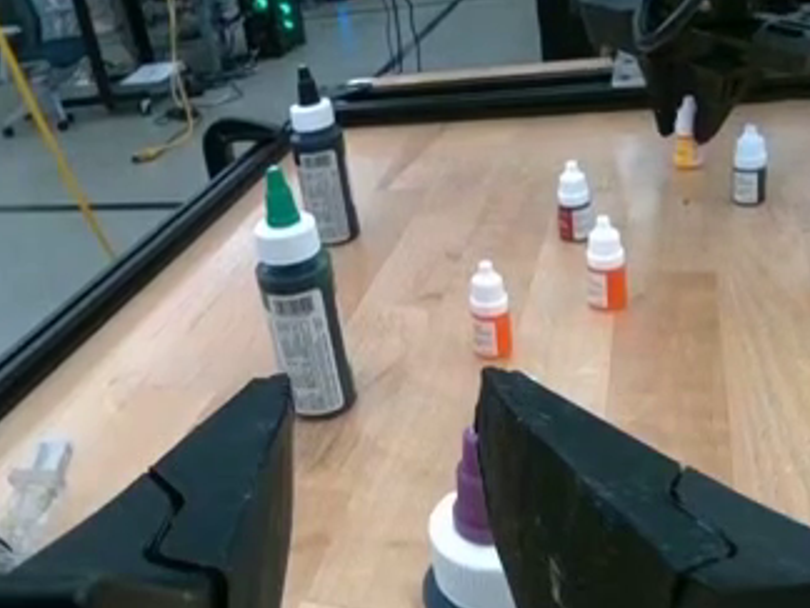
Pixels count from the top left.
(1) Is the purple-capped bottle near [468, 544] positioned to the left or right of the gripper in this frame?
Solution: right
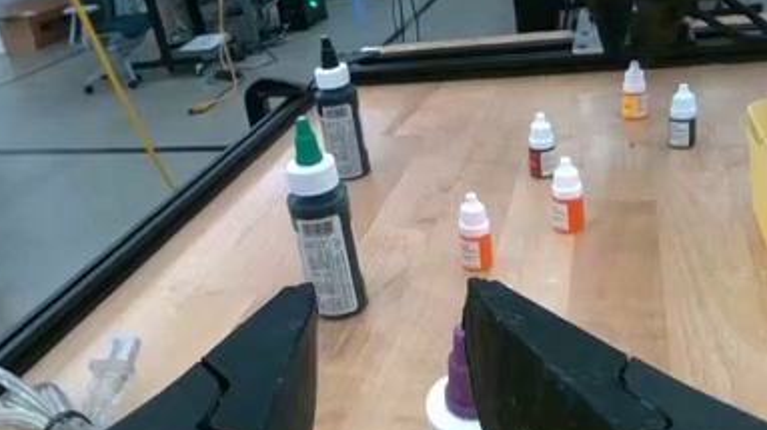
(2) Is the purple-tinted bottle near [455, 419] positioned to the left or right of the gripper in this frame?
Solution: right
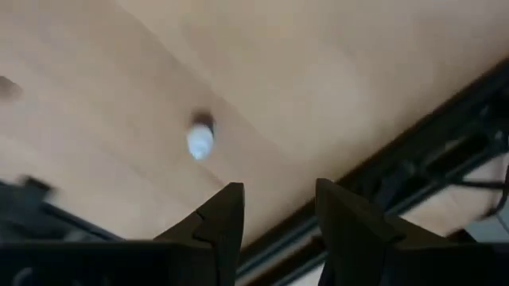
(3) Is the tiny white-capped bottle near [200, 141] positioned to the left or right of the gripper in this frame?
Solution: left
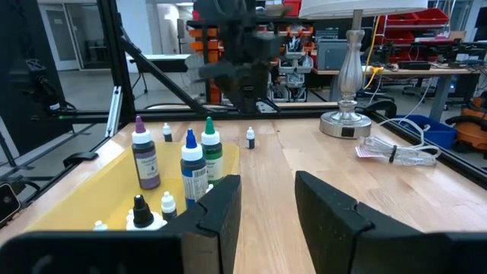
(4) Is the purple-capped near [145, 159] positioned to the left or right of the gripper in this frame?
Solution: left
